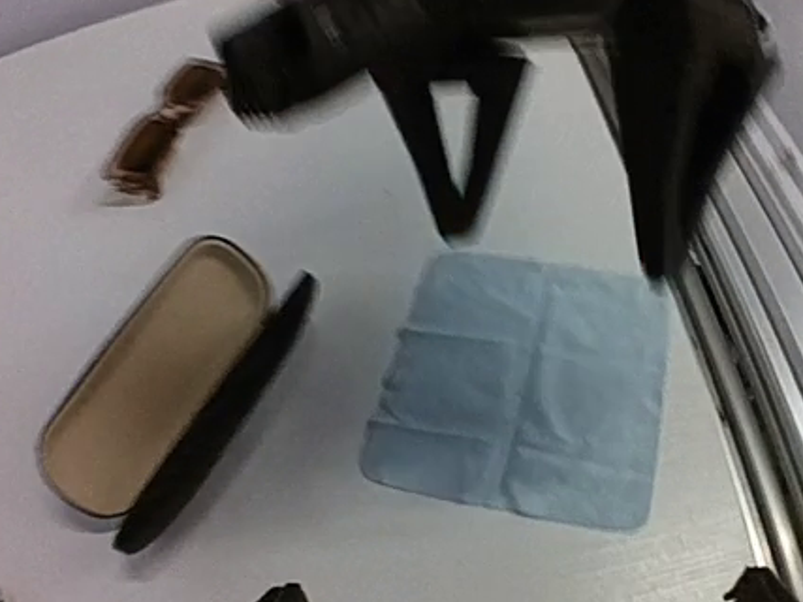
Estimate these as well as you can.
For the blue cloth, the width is 14 cm.
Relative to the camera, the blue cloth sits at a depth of 31 cm.
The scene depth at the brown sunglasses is 42 cm.
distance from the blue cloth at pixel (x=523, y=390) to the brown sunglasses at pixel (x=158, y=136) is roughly 33 cm
